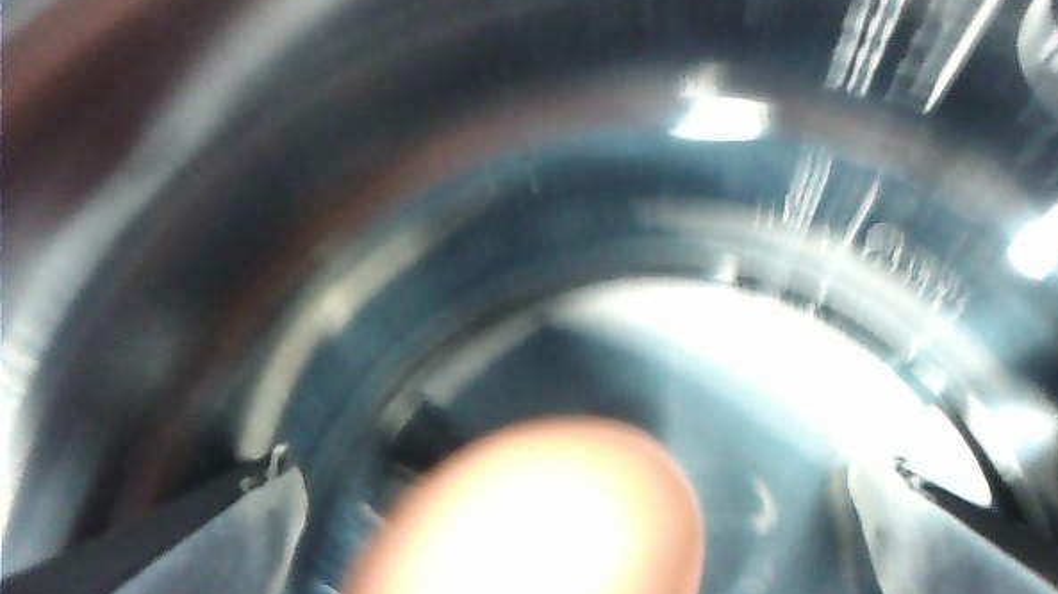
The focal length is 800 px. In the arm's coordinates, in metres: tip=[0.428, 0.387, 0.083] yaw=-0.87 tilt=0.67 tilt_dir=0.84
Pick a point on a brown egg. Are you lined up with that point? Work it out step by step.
Brown egg: pixel (537, 566)
Where the gripper would land, going straight down: (584, 470)
Offset right in the picture ≈ -0.002 m
Offset up in the picture ≈ -0.015 m
Picture right, in the arm's axes = (cos(yaw), sin(yaw)) = (cos(-0.87), sin(-0.87)) = (0.645, -0.764)
Picture up, in the arm's axes = (-sin(yaw), cos(yaw)) = (0.764, 0.645)
Move = offset right * picture right + offset up * picture up = -0.002 * (0.645, -0.764) + (-0.015) * (0.764, 0.645) = (-0.013, -0.008) m
Goal = tip + move = (0.428, 0.387) + (-0.013, -0.008) = (0.415, 0.379) m
Distance to move = sqrt((-0.013)^2 + (-0.008)^2) = 0.015 m
Lined up (within 0.02 m)? 0.015 < 0.02, so yes
